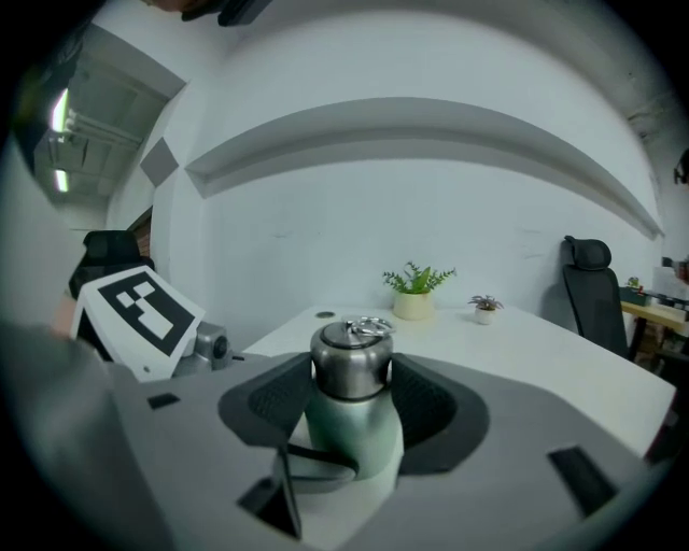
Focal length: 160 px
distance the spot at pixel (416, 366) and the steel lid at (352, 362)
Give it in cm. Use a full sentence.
A string stretched from the spot at pixel (416, 366) to the steel lid at (352, 362) would measure 3.8 centimeters.
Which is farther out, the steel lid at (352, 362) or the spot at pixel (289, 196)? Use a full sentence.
Depth comparison of the steel lid at (352, 362) and the spot at pixel (289, 196): the farther is the spot at pixel (289, 196).
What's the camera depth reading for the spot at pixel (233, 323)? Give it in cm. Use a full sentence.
As far as I can tell, the spot at pixel (233, 323) is 73.6 centimeters from the camera.
